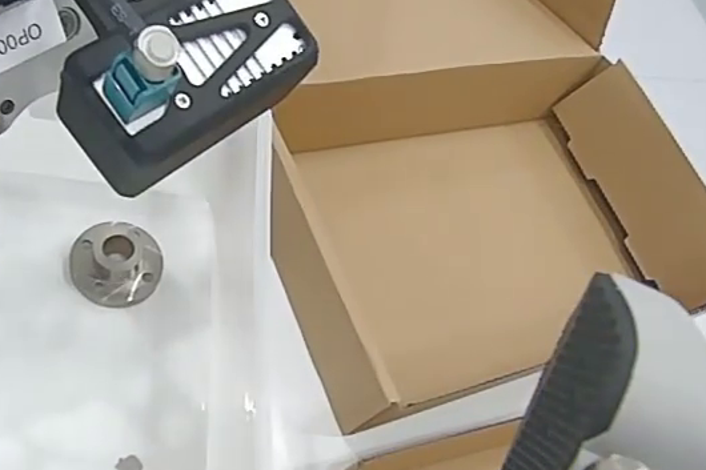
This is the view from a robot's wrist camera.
Relative to the camera, the flange sits at a depth of thirty-eight centimetres.
The breadth of the flange is about five centimetres.
